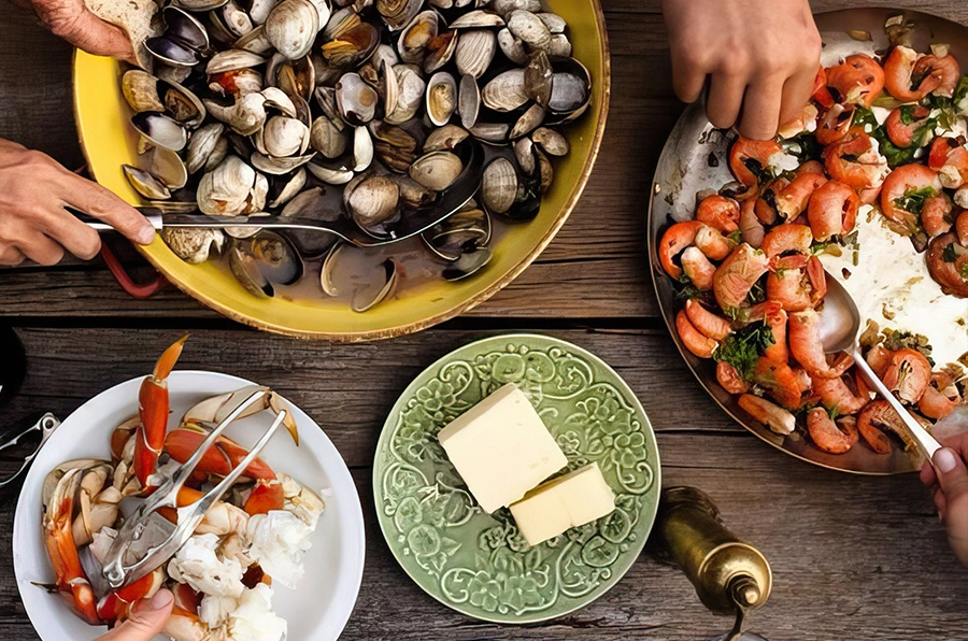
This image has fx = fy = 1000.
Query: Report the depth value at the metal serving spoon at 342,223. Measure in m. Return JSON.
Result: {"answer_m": 0.710}
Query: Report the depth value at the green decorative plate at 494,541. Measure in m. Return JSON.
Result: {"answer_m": 0.778}
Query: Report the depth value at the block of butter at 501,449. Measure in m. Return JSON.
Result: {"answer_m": 0.747}
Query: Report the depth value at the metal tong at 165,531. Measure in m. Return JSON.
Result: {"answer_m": 0.714}
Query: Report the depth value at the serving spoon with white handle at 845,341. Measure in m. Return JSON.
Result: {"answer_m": 0.742}
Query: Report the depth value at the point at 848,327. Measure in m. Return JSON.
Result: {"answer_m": 0.742}
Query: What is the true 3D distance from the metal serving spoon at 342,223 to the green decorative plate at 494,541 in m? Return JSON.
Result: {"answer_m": 0.273}
